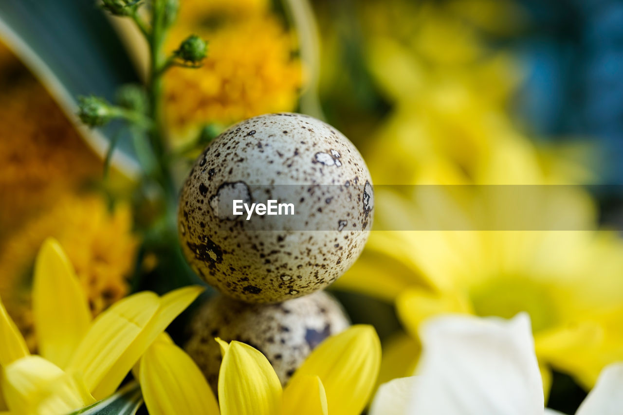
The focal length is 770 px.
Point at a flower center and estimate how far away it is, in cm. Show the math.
Position in the image: (516, 300)
Endpoints: (469, 292), (556, 307)
Size in pixels = √((556 - 469)² + (307 - 292)²) = 88 px
Actual size ≈ 1.8 cm
Distance from the camera = focal length · actual size / size in pixels = 770 · 1.8 / 88 = 15.8 cm
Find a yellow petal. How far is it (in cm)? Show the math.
Position in the image: (57, 305)
Endpoints: (51, 238), (64, 366)
Size in pixels = √((64 - 51)² + (366 - 238)²) = 129 px
Actual size ≈ 1.9 cm
Distance from the camera = focal length · actual size / size in pixels = 770 · 1.9 / 129 = 11.3 cm
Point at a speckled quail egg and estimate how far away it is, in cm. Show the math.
Position in the image: (283, 181)
Endpoints: (191, 264), (359, 154)
Size in pixels = √((359 - 191)² + (264 - 154)²) = 201 px
Actual size ≈ 2.5 cm
Distance from the camera = focal length · actual size / size in pixels = 770 · 2.5 / 201 = 9.6 cm
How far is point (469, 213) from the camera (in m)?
0.167
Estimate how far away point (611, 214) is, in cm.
21.6
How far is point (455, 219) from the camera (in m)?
0.161
